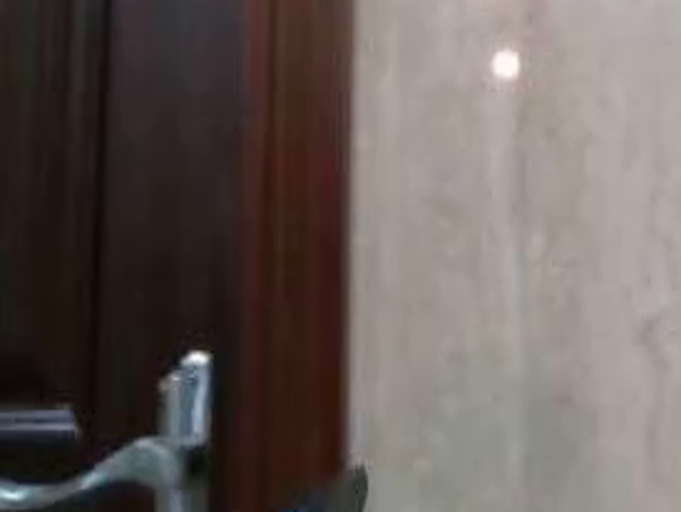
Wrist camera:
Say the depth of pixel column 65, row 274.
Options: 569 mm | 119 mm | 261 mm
569 mm
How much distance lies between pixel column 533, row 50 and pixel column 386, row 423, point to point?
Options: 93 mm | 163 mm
163 mm
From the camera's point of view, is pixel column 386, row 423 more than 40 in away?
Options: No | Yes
No
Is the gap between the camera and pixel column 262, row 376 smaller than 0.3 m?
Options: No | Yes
No
